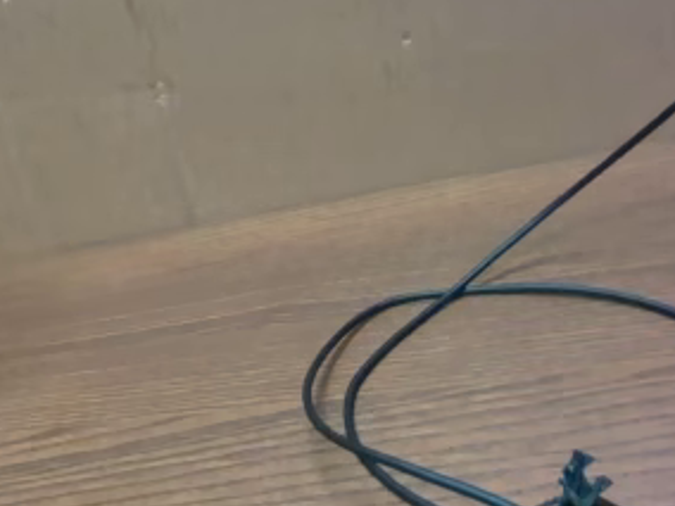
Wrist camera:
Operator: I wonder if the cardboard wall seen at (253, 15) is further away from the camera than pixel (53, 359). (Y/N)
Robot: Y
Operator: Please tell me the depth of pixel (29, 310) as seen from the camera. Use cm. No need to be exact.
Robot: 57 centimeters
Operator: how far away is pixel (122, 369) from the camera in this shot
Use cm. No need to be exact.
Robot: 47 centimeters
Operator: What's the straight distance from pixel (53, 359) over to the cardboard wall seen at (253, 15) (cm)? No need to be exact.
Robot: 29 centimeters
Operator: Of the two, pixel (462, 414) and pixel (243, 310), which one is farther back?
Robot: Pixel (243, 310)
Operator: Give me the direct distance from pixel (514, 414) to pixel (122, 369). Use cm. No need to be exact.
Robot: 23 centimeters
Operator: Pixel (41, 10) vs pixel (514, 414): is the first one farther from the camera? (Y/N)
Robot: Y
